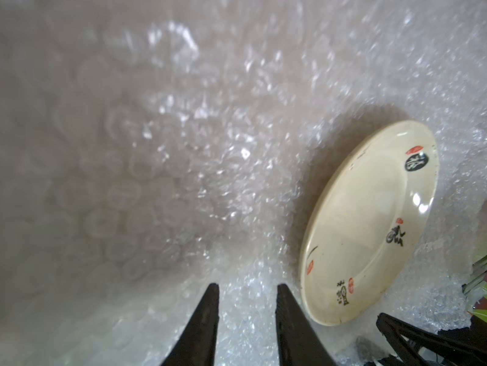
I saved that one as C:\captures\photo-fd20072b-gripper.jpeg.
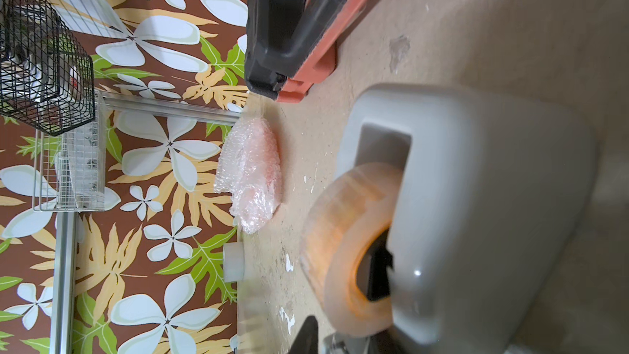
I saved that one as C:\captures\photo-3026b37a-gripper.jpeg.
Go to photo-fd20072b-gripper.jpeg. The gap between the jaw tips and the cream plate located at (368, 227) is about 5.2 inches.
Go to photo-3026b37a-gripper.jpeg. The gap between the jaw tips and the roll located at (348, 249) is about 2.0 inches.
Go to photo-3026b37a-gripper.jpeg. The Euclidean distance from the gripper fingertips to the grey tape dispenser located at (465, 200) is 2.8 inches.
